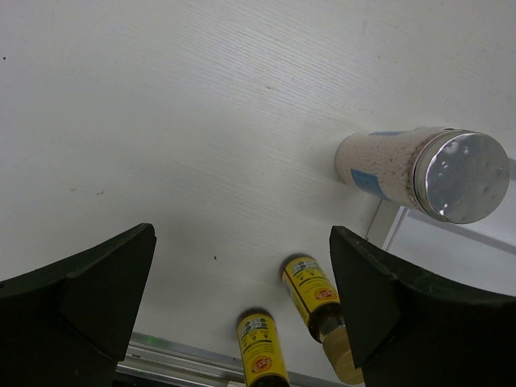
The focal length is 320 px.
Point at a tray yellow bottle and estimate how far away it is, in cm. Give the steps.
Position in the image: (260, 350)
Endpoints: (241, 353), (279, 345)
Span in pixels = sqrt((279 - 241)**2 + (353 - 345)**2) = 39 px
Actual span ~ 3.6 cm
Depth = focal length * actual span / span in pixels = 320 * 3.6 / 39 = 29.5 cm
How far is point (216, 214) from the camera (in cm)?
33.0
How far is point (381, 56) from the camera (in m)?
0.317
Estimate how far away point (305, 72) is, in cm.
31.2
